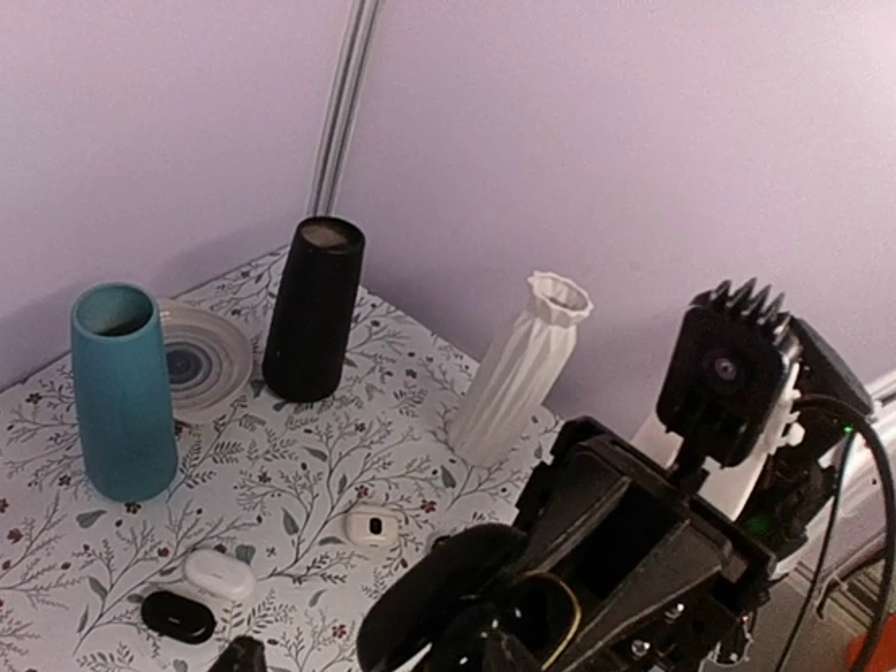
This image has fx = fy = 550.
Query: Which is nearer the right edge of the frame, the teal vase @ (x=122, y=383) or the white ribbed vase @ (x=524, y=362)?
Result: the white ribbed vase
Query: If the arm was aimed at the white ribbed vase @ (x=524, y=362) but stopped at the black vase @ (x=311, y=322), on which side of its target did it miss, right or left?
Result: left
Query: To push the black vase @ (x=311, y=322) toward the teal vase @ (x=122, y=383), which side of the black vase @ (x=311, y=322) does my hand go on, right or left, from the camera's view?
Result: right
